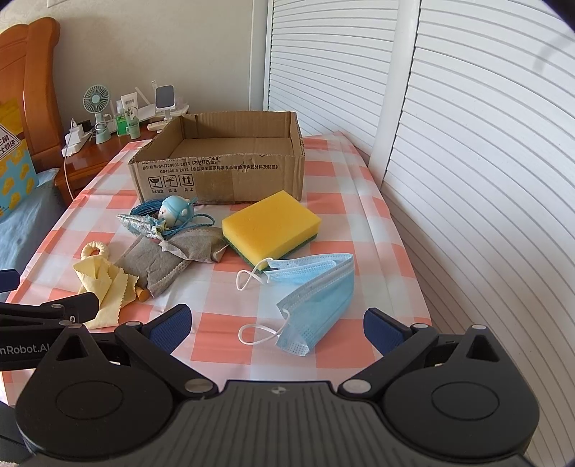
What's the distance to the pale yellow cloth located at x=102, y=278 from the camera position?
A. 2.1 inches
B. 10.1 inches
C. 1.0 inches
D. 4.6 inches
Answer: B
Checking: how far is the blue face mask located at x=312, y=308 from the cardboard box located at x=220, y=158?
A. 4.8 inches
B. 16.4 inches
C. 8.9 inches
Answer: C
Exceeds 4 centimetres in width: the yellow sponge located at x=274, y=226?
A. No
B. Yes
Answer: B
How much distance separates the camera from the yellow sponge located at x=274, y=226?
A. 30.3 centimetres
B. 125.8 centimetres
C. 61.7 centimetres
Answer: A
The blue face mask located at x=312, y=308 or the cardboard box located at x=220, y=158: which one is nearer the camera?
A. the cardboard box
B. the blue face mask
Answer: B
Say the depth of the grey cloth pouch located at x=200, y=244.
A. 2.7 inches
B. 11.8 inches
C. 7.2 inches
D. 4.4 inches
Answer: B
